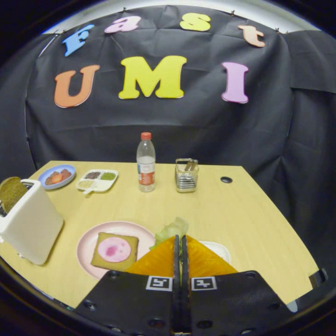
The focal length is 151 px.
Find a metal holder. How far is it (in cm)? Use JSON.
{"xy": [186, 176], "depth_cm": 54.8}
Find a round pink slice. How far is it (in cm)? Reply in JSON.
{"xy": [114, 249], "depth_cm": 26.6}
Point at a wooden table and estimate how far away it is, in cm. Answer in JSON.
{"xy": [257, 224], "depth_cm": 41.2}
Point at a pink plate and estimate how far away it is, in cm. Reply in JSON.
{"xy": [85, 247], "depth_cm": 25.7}
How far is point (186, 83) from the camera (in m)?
0.688
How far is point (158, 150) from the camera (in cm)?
86.1
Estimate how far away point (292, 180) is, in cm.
78.5
